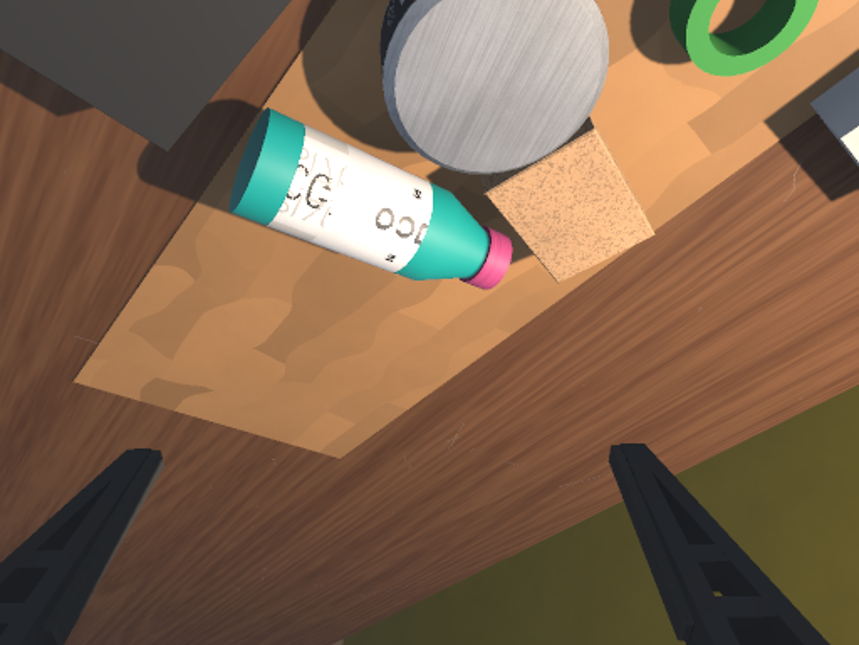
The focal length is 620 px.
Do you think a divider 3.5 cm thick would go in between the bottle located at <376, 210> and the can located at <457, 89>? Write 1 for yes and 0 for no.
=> 0
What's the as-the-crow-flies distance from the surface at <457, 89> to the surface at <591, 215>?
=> 10.0 cm
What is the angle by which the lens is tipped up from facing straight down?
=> 51 deg
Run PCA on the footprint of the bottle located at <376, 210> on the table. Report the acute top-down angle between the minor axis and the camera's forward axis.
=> 33 deg
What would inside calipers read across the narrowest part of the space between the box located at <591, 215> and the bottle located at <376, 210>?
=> 0.6 cm
